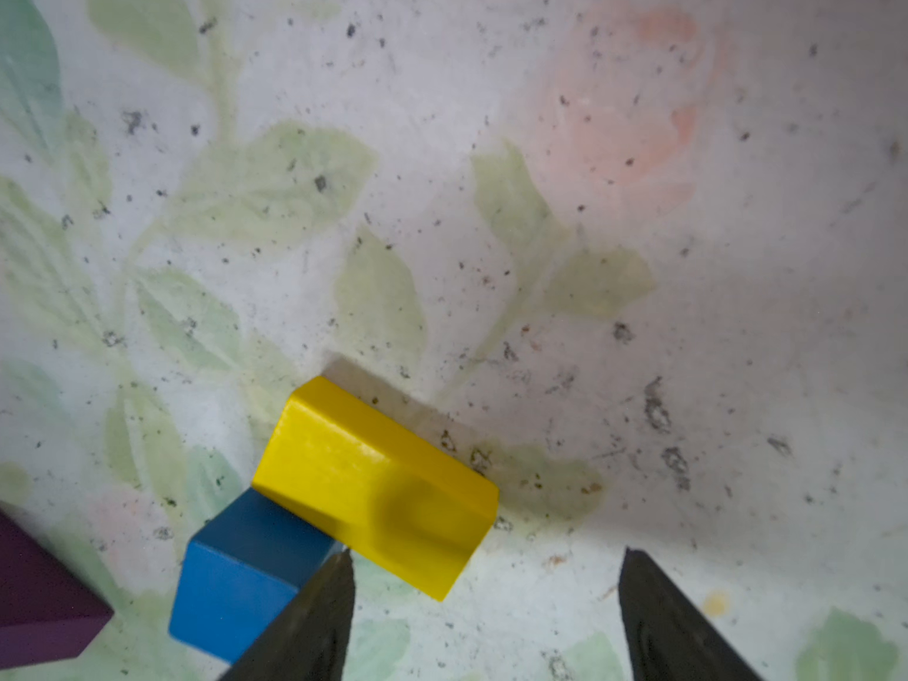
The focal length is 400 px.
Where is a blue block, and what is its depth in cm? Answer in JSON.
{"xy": [257, 552], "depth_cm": 10.0}
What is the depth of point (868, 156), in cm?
8.9
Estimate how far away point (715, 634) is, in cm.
6.8
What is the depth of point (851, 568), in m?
0.110
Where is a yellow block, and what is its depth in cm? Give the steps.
Location: (347, 468)
Edge pixels: (277, 425), (474, 549)
Apparent size = √((474 - 277)² + (549 - 425)²) = 233 px
Real size ≈ 5.9 cm
Depth = focal length · real size / apparent size = 400 · 5.9 / 233 = 10.1 cm
